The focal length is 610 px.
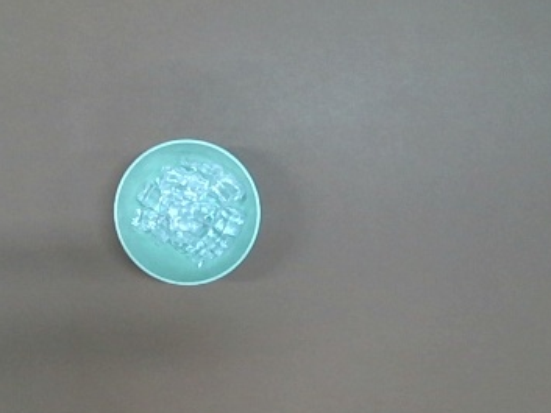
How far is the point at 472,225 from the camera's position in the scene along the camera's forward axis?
62.8 centimetres

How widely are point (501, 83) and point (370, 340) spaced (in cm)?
28.6

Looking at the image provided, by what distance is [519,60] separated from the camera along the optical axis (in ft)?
2.03

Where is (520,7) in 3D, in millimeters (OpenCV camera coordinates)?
(233, -190, 615)

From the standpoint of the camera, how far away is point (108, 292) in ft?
1.99

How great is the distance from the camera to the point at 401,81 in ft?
2.01

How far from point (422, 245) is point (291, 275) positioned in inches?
5.37

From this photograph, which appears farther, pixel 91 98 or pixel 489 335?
pixel 489 335

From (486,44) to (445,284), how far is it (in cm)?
23.9

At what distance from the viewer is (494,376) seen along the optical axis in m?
0.64

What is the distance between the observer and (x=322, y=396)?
0.63 m

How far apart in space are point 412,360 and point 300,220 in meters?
0.19

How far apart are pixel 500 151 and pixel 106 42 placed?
40.1 cm

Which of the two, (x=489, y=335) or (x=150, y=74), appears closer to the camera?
(x=150, y=74)

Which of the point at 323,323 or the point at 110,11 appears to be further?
the point at 323,323

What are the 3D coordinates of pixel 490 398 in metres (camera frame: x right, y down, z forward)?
(0.229, 0.205, 0.645)

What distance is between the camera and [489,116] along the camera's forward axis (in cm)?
62.1

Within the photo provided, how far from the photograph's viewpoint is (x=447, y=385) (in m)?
0.64

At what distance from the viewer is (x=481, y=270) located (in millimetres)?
633

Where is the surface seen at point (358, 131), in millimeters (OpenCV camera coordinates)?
(80, -72, 612)

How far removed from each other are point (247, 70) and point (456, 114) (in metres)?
0.21
